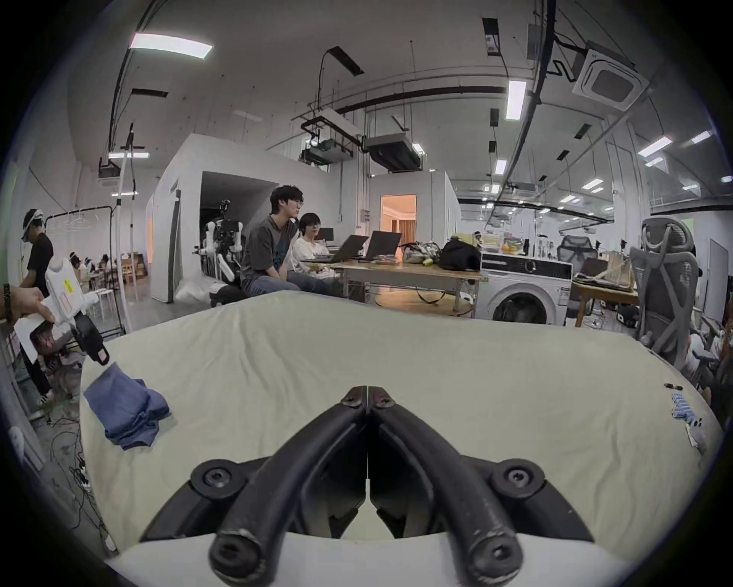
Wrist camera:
more remote of the spot at (553, 309) and the spot at (514, 454): the spot at (553, 309)
the spot at (433, 200) depth: 18.4 ft
distance camera to the spot at (314, 399): 1.2 ft
